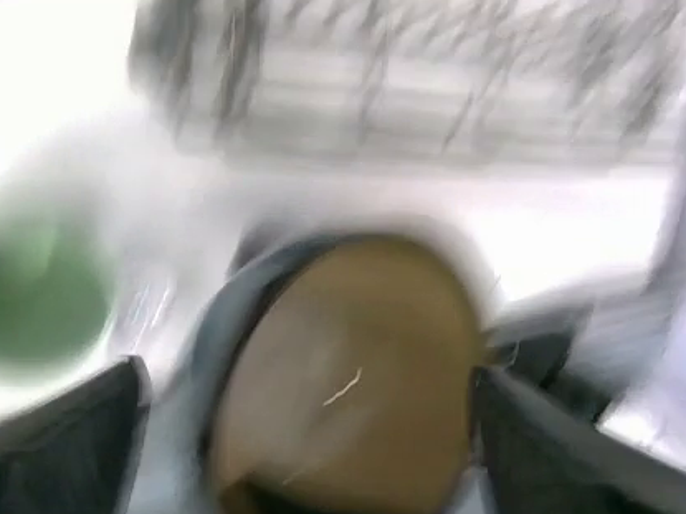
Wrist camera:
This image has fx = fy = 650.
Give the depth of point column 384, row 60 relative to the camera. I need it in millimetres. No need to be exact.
509 mm
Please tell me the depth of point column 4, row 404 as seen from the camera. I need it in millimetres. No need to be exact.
419 mm
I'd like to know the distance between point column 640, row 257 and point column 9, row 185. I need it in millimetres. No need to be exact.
671 mm
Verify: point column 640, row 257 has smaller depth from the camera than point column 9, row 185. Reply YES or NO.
NO
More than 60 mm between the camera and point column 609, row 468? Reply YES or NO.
YES
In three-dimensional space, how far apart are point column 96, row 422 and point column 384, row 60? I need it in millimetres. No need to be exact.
441 mm
